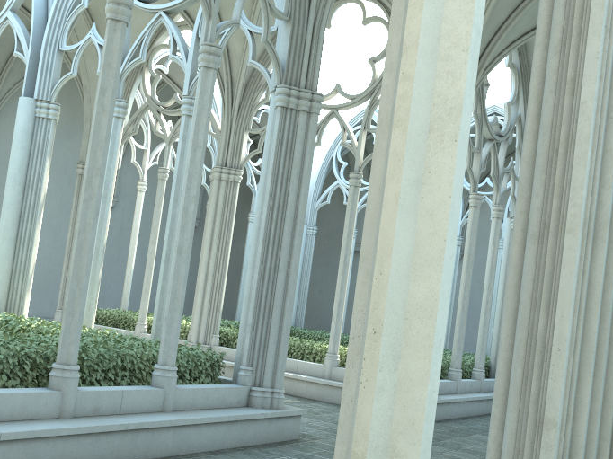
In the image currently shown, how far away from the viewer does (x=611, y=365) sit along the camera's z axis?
2793mm

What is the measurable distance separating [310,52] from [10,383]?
509 cm

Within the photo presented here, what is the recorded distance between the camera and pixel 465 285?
14622 millimetres

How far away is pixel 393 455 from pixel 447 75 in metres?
0.76

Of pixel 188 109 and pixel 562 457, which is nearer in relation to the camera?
pixel 562 457

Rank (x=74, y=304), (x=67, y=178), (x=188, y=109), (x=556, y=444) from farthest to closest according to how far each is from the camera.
(x=67, y=178), (x=188, y=109), (x=74, y=304), (x=556, y=444)

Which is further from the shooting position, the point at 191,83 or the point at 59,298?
the point at 59,298

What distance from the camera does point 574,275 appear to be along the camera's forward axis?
9.00 feet

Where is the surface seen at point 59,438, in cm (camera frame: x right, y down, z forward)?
(-197, 167, 629)

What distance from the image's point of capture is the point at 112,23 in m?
7.02

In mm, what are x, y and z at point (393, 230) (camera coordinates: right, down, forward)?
(169, 2, 1552)

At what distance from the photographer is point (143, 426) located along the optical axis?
703 centimetres

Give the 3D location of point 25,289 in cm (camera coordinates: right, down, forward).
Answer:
(-409, 88, 1160)

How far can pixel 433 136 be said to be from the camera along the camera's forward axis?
1593 mm

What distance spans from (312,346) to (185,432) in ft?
23.7

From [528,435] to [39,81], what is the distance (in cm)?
1056

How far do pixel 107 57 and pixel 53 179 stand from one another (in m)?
16.2

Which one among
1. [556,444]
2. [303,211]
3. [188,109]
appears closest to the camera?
[556,444]

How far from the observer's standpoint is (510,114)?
16227 mm

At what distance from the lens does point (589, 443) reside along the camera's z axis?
8.99 ft

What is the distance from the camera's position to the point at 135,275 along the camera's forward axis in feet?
82.6

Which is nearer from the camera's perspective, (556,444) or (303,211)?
(556,444)

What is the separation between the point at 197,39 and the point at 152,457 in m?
5.60
